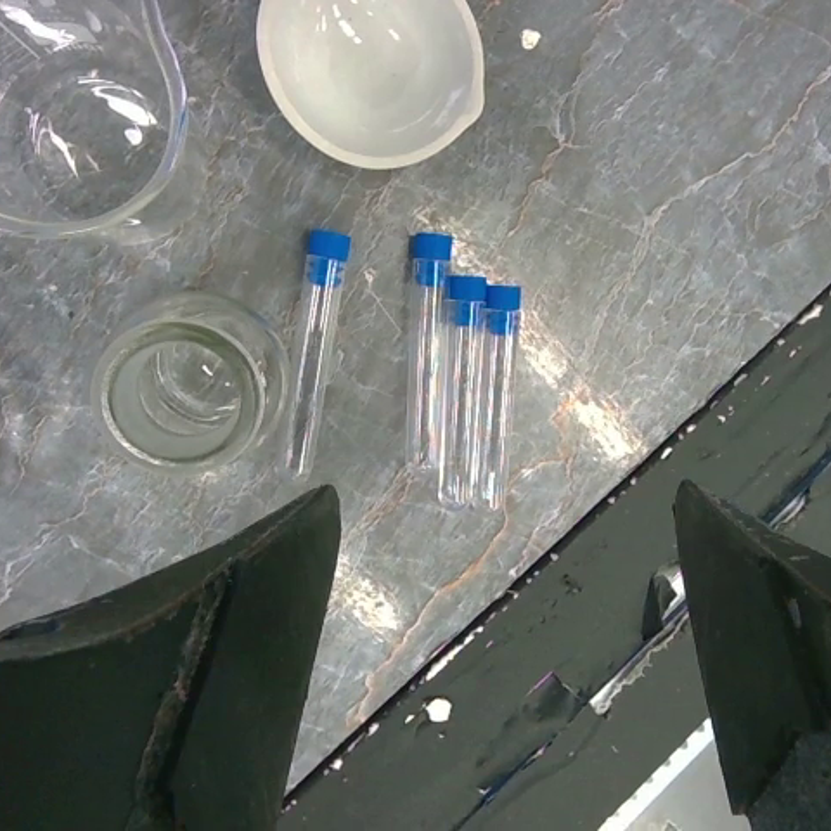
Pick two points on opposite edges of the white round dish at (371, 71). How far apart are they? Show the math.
Physical size: about 6.4 cm
Edges: (265, 84), (483, 84)
Size in pixels = 483 - 265 = 218 px
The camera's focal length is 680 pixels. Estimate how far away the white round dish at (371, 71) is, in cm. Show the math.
Distance = focal length * physical size / size in pixels = 680 * 6.4 / 218 = 20.0 cm
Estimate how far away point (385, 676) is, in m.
0.259
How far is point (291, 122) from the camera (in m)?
0.193
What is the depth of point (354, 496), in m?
0.243
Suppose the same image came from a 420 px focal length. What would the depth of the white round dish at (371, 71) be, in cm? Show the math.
Distance = focal length * physical size / size in pixels = 420 * 6.4 / 218 = 12.3 cm
